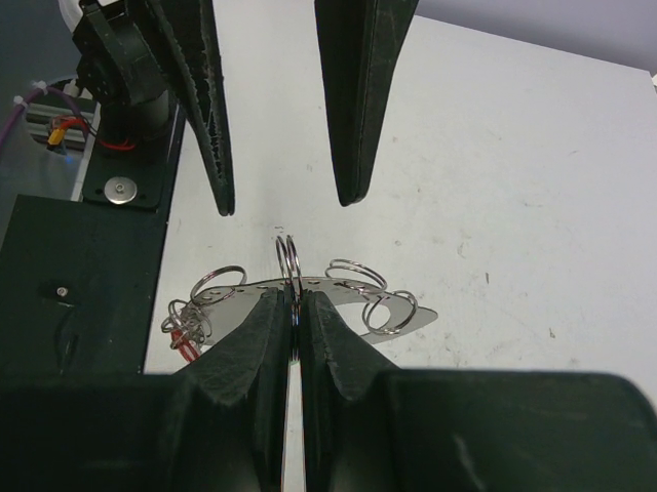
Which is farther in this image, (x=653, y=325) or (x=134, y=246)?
(x=653, y=325)

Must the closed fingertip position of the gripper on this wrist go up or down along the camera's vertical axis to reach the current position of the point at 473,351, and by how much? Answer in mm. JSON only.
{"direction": "down", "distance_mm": 90}

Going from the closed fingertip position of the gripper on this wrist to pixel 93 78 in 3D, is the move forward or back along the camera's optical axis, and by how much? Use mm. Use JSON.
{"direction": "forward", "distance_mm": 196}

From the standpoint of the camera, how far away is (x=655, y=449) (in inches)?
1.24

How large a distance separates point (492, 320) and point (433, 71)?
0.339 metres

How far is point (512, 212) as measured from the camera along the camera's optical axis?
0.551 metres

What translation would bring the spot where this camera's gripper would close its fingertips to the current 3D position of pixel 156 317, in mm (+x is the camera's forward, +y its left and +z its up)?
(236, 141, -45)

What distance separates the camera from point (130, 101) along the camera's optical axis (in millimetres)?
347

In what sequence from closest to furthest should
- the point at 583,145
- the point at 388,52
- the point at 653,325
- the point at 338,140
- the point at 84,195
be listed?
the point at 388,52, the point at 338,140, the point at 84,195, the point at 653,325, the point at 583,145

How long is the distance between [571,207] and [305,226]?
35.6cm

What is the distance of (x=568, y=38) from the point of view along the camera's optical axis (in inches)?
27.60

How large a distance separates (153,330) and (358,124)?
0.324 metres

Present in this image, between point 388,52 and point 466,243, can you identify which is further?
point 466,243

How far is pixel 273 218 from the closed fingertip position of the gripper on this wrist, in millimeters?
313

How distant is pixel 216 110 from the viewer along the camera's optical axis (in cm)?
11.2

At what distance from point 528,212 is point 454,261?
0.134 meters

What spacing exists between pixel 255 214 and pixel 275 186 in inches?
1.64

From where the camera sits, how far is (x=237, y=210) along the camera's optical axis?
0.447 metres

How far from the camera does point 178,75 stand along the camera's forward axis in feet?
0.352

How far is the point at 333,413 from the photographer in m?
0.066

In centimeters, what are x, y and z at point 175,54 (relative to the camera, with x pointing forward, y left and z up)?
(10.4, 3.7, 4.6)

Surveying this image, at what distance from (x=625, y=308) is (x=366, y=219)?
0.335m

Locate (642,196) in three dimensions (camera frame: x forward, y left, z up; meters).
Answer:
(0.631, -0.430, 0.068)

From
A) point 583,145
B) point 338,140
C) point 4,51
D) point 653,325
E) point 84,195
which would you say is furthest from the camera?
point 583,145

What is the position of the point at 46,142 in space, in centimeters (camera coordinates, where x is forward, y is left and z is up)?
(41.1, 27.1, 9.9)

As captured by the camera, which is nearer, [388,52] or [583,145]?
[388,52]

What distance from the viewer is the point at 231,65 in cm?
51.4
